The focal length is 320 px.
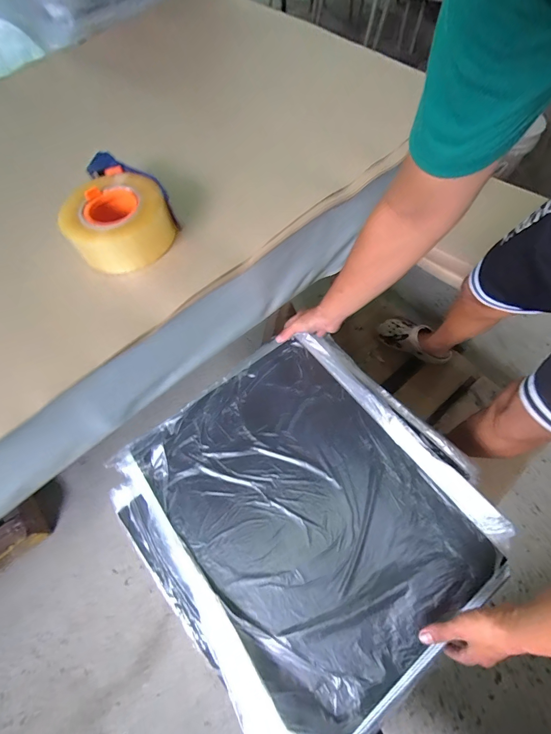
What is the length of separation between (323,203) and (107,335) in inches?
16.54

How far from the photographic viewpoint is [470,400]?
1.015 metres

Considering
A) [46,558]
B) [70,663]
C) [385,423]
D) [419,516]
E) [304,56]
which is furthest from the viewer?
[304,56]

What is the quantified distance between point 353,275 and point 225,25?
3.726 ft

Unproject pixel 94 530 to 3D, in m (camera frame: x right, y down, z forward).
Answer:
(-0.579, 0.525, 1.035)

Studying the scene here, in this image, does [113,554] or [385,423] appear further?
[113,554]

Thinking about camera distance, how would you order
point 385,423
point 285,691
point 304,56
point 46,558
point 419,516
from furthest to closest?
point 304,56 > point 46,558 > point 385,423 > point 419,516 > point 285,691

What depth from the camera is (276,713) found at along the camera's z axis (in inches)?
16.13

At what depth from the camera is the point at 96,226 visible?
394mm

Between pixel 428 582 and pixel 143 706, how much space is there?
0.893 meters

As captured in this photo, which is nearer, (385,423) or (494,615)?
(494,615)

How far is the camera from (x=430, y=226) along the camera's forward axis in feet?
1.091

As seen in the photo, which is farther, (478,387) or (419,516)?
(478,387)

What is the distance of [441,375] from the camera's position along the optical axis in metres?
1.038

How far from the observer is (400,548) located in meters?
0.495

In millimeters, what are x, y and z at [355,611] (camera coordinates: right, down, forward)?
(115, 352, 464)

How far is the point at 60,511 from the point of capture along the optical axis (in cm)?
103.9

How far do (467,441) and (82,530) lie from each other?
3.756ft

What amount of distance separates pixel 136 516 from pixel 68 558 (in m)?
0.681

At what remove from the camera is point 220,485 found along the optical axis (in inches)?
21.28

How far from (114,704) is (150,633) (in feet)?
0.522

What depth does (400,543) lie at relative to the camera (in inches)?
19.59

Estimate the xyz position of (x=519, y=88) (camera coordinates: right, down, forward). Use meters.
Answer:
(0.157, -0.180, 0.208)
